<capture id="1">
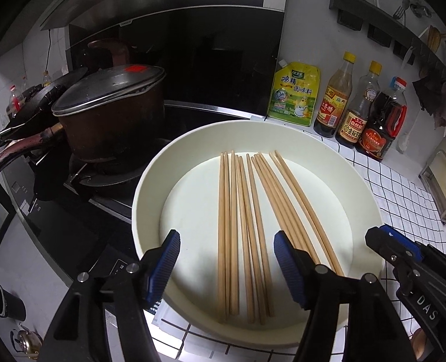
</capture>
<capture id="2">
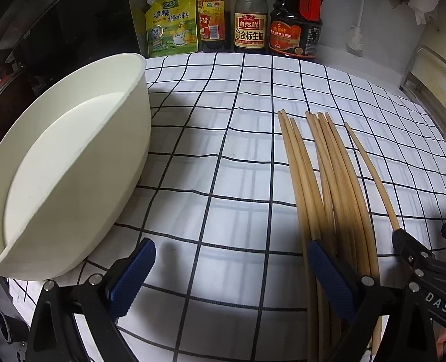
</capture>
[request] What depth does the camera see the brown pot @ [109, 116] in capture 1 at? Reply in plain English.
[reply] I'd estimate 7.1 in.
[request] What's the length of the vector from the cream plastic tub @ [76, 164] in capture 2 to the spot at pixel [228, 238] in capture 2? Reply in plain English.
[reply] 4.2 in or so.
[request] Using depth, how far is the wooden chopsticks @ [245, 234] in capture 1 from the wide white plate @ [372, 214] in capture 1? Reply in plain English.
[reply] Close to 6.8 in.
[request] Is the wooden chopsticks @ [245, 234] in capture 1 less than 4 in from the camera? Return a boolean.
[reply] False
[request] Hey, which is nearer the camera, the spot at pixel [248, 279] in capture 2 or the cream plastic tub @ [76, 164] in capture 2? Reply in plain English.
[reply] Closer: the cream plastic tub @ [76, 164] in capture 2
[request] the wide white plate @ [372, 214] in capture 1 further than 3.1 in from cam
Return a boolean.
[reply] True
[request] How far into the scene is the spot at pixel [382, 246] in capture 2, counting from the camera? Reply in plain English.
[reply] 4.4 in.
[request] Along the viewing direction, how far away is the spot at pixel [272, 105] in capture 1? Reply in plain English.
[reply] Depth: 17.8 in.
